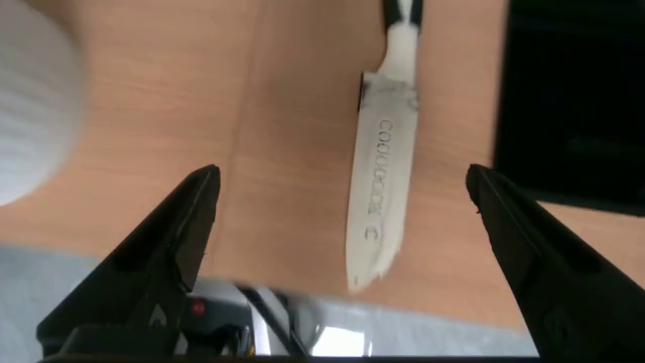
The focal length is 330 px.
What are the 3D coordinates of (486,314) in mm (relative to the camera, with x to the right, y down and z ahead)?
(125, 101, 249)

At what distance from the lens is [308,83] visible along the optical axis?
0.27 m

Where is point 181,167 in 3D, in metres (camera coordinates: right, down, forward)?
(-0.114, -0.011, 0.267)

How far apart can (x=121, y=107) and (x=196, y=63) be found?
7.3 cm

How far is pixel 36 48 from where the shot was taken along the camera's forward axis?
249 millimetres

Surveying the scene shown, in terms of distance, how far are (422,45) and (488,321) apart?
0.740 feet

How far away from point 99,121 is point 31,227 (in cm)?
10.0

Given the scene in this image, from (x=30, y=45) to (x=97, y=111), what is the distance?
6.0 centimetres

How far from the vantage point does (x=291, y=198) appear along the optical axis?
0.26 metres

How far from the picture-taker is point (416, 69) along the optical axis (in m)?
0.27

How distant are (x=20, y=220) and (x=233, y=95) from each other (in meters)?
0.20

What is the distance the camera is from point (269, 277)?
0.836 feet

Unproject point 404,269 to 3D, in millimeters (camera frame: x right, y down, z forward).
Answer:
(63, 68, 253)

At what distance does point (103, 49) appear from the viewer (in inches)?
11.10

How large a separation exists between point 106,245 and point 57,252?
40 millimetres

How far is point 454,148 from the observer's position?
263mm

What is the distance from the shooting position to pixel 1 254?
0.876 ft

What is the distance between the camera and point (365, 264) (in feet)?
0.80
